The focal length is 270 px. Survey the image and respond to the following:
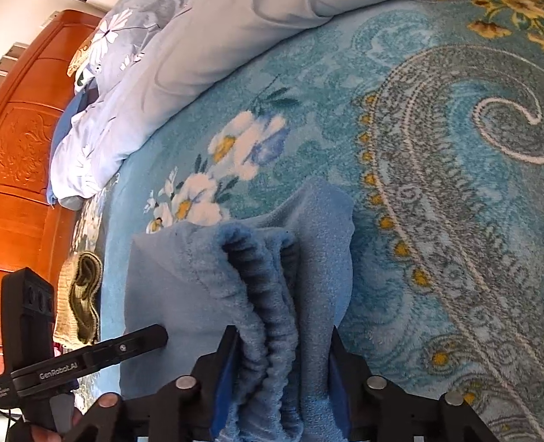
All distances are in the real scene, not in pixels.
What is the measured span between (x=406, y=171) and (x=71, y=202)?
36.29 inches

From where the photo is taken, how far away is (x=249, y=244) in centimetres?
9.8

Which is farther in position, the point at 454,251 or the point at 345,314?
the point at 345,314

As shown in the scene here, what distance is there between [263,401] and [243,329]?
1.26 inches

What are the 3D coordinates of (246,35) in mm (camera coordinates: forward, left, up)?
(226, 27, 194)

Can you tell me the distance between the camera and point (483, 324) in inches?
3.15

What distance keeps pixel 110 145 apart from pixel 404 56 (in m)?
0.490

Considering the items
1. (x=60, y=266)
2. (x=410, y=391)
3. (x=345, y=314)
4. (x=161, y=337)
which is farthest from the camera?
(x=60, y=266)

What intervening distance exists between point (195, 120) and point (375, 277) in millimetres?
283

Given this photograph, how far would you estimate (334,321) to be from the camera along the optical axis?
10.1 centimetres

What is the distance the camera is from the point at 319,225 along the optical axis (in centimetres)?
11.5

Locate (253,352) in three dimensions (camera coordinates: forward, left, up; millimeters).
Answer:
(93, 7, -50)

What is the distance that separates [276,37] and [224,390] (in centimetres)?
28.6

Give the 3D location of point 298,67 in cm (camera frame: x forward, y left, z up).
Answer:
(20.7, -2.3, 13.8)

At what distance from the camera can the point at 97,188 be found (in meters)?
0.567

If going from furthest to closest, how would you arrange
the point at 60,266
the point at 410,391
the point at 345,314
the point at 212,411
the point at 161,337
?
the point at 60,266, the point at 161,337, the point at 345,314, the point at 410,391, the point at 212,411

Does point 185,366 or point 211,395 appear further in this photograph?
point 185,366

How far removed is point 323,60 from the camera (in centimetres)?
19.0

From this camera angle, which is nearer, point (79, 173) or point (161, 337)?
point (161, 337)

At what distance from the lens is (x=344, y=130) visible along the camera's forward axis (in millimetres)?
158

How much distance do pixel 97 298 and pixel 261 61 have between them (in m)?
0.469

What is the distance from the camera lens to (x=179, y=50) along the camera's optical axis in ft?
0.944

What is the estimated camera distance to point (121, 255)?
361mm
